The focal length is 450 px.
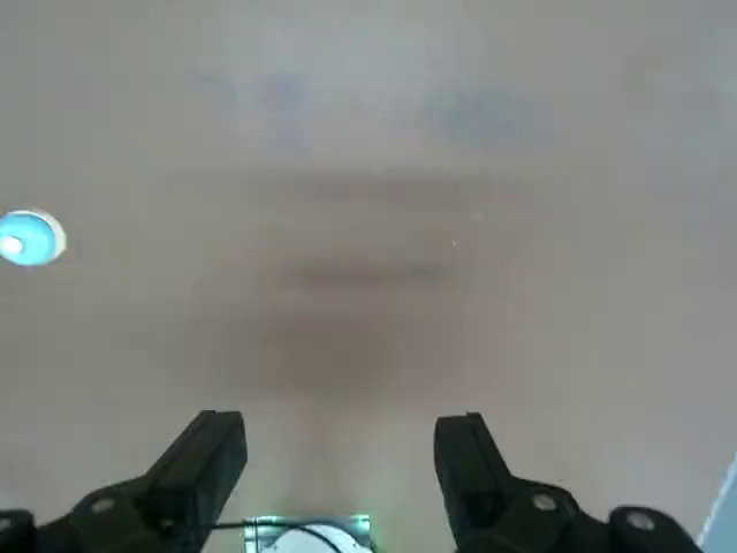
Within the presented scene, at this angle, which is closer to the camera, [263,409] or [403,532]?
[263,409]

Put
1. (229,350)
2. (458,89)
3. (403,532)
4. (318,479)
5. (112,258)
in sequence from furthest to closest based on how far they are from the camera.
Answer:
(403,532)
(318,479)
(229,350)
(112,258)
(458,89)

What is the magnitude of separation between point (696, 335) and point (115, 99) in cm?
79.6

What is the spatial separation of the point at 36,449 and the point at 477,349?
63.2 cm

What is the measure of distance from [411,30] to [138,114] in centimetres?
30.3

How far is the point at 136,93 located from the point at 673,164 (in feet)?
2.028

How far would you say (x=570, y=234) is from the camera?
55.7 centimetres

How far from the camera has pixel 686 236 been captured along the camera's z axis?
570 millimetres

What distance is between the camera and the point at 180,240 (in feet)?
1.725

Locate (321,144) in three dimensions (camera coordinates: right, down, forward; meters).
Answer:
(-0.056, -0.153, 0.498)

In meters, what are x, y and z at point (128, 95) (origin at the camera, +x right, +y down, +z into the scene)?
(-0.257, -0.197, 0.466)

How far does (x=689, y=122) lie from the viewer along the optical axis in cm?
51.7

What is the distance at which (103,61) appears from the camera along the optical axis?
45.3 centimetres

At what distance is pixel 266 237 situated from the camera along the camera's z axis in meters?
0.532

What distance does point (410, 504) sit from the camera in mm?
708

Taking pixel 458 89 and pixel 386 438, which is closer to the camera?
pixel 458 89

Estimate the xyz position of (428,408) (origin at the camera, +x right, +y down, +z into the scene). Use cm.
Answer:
(8.2, 18.3, 64.1)

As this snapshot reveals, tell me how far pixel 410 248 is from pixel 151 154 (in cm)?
31.3

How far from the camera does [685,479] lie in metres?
0.731

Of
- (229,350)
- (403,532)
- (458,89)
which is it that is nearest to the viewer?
(458,89)

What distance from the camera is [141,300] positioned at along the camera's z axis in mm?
550

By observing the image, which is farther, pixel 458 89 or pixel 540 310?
pixel 540 310

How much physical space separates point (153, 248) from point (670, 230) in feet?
2.111
